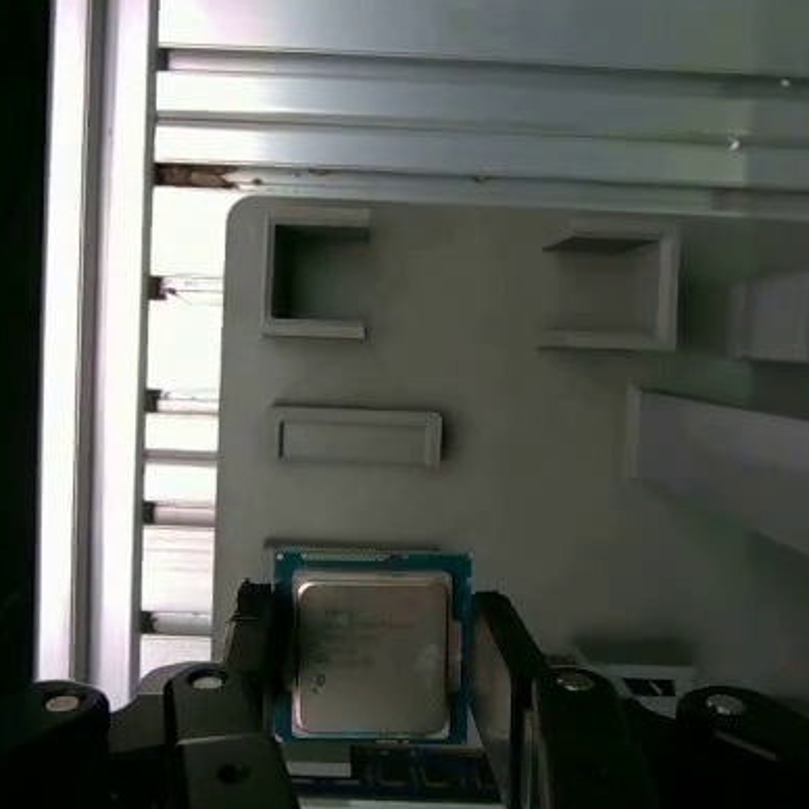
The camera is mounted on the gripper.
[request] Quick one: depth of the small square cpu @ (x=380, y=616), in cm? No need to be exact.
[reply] The small square cpu @ (x=380, y=616) sits 15 cm from the camera.
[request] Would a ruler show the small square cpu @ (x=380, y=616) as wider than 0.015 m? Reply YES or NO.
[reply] YES
